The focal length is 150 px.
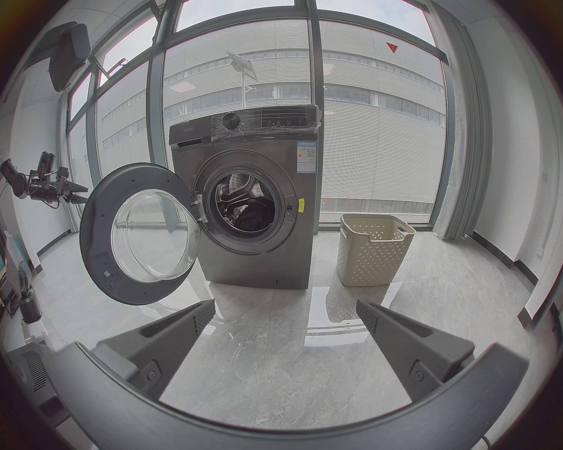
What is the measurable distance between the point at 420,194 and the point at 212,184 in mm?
1861

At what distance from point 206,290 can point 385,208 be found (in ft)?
5.459

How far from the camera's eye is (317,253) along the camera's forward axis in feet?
3.550

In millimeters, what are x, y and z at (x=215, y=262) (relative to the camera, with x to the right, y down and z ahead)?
(-342, 193, 735)

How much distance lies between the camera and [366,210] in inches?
53.45

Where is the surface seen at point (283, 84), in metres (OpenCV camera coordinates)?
(0.006, -1.116, 0.944)

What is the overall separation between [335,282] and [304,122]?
2.653 ft

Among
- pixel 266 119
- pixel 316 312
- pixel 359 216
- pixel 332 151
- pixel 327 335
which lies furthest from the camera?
pixel 332 151

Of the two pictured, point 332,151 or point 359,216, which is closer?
point 359,216

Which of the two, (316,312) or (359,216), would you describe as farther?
(359,216)

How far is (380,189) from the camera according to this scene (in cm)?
125.4

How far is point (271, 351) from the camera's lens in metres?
0.487

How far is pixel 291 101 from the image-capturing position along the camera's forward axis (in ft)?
3.294

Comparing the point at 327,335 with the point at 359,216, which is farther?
the point at 359,216

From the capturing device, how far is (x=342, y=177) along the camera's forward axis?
4.014ft

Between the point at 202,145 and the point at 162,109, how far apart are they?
1.300m

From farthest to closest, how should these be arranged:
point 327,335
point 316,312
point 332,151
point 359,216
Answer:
point 332,151 > point 359,216 > point 316,312 > point 327,335

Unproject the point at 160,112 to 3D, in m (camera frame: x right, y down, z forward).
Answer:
(-1.172, -1.078, 0.994)

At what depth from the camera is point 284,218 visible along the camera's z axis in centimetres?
60.3

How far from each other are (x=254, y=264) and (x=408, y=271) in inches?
40.04

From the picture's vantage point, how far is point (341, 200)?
1.319 metres

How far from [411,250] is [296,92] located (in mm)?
1614

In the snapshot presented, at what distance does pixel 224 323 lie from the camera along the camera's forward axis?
23.34 inches
